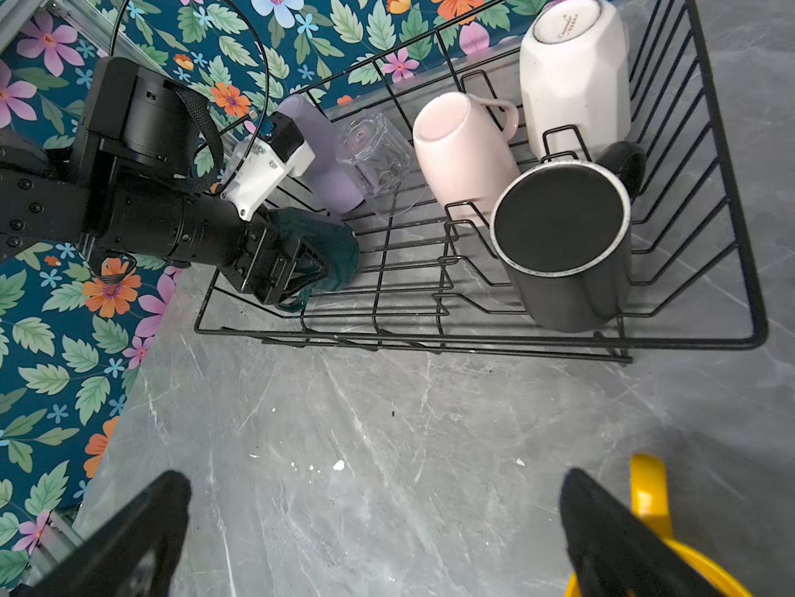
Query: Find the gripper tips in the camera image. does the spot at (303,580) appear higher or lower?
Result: lower
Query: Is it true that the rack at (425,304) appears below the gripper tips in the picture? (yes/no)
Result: no
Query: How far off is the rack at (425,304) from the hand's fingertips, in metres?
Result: 0.323m
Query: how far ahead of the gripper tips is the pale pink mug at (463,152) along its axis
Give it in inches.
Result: 10.3in
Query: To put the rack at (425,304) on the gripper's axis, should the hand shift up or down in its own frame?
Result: down
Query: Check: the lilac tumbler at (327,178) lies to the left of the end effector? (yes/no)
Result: yes
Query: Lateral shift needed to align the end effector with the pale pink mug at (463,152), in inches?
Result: right by 3.2in
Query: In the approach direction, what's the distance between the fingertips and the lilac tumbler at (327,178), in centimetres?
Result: 40.2cm
